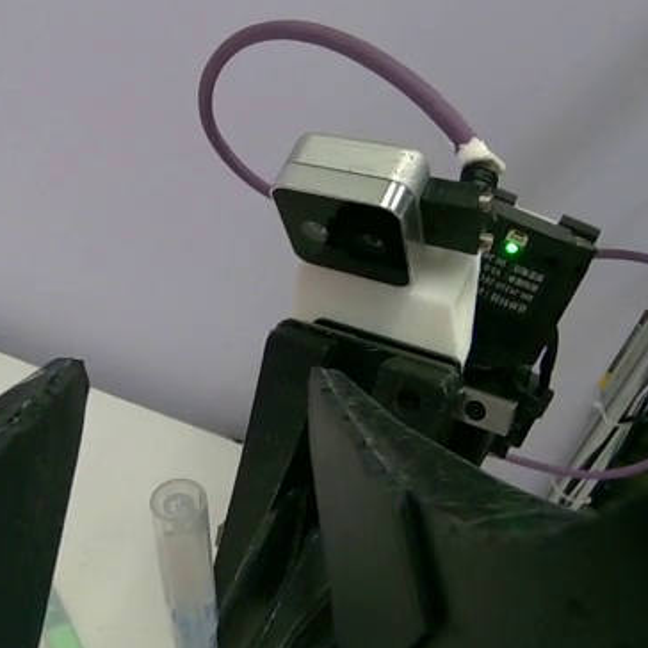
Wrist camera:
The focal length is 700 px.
What is the depth value of the pen located at (182,581) (cm)? Format: JSON Answer: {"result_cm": 14.2}
